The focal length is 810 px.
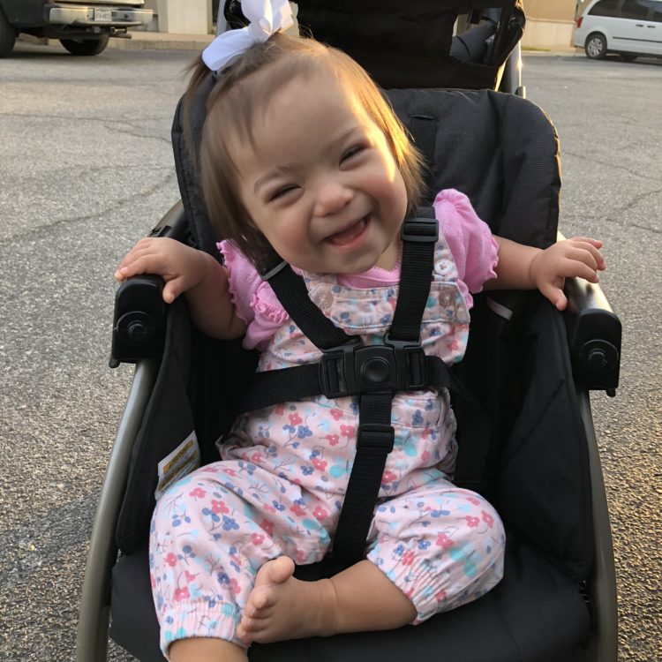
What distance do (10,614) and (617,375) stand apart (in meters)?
1.32

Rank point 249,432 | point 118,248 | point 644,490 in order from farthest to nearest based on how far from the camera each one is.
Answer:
1. point 118,248
2. point 644,490
3. point 249,432

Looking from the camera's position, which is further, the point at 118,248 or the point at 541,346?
the point at 118,248

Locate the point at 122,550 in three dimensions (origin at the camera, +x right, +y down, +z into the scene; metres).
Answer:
(-0.33, 0.34, 1.27)

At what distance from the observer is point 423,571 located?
4.10ft

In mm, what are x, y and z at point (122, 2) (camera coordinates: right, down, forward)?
(-2275, -3583, 8844)

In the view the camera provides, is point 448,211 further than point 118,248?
No

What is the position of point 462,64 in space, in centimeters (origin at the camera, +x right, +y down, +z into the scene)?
(32, -64, 196)

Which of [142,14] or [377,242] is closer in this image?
[377,242]

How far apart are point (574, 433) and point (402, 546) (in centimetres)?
33

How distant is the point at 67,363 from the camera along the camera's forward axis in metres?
2.65

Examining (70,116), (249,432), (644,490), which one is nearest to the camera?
(249,432)

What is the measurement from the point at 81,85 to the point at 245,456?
6408 millimetres

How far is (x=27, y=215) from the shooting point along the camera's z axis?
12.5ft

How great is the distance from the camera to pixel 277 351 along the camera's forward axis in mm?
1548

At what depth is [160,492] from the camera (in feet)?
4.36

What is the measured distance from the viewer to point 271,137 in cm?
129

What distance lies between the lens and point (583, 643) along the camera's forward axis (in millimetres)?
1225

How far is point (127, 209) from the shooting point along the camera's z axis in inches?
158

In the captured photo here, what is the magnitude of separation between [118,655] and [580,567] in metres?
0.94

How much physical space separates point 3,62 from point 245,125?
26.1ft

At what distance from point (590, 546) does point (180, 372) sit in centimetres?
71

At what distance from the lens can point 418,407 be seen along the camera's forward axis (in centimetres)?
147
